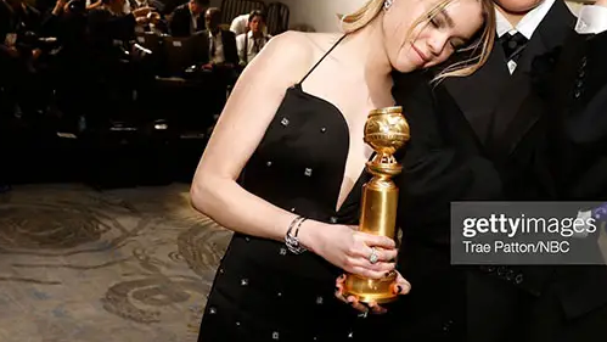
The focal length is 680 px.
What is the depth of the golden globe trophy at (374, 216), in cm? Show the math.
Edges: (383, 108), (370, 304)
Real size ≈ 39.4 cm
Size in pixels = √((383 - 370)² + (304 - 108)²) = 196 px
Distance = focal length × real size / size in pixels = 680 × 39.4 / 196 = 136.7 cm
